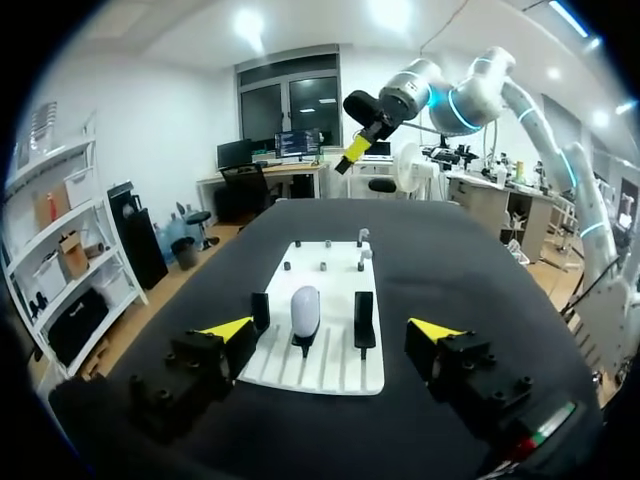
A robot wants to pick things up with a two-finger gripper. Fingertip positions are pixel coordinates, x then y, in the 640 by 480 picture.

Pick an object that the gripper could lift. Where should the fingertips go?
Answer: [[284, 322], [328, 323]]

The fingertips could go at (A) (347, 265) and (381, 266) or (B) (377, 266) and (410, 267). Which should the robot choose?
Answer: A

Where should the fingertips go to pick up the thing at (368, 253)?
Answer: [[345, 265], [383, 265]]

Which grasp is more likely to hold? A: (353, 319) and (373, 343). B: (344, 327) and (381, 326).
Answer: B

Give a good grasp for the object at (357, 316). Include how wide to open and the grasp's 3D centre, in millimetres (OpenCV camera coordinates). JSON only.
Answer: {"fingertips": [[343, 330], [381, 330]], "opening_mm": 41, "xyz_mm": [36, 93, 211]}

